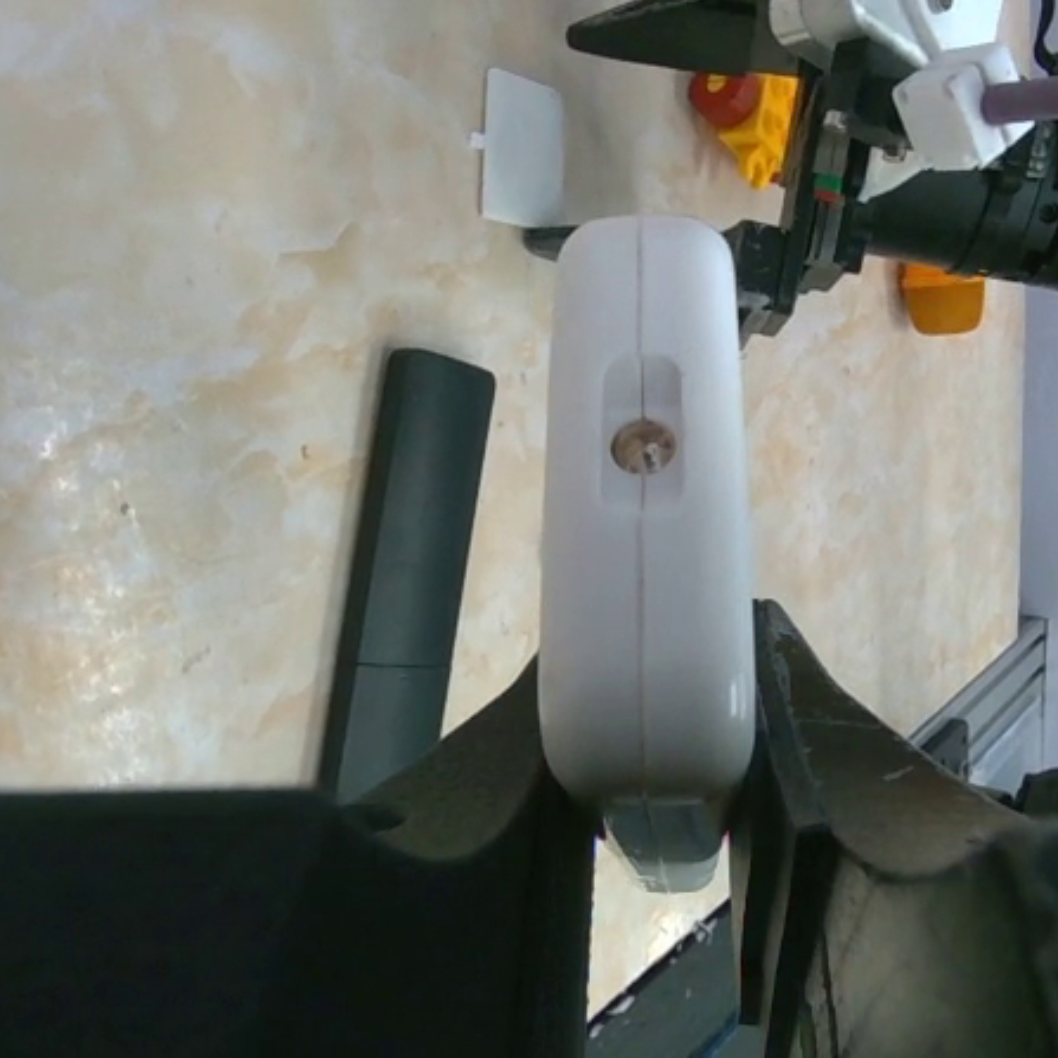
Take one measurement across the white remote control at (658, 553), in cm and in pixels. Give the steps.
True size ≈ 1.8 cm
Edge pixels: (543, 556), (749, 552)
Size in pixels = sqrt((749 - 543)^2 + (556 - 552)^2) = 206 px
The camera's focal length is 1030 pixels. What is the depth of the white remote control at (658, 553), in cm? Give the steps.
Distance from the camera = focal length * true size / size in pixels = 1030 * 1.8 / 206 = 9.0 cm
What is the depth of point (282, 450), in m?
0.282
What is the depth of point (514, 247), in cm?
35.0
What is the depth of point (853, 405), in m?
0.572
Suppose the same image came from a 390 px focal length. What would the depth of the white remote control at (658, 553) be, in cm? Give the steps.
Distance from the camera = focal length * true size / size in pixels = 390 * 1.8 / 206 = 3.4 cm
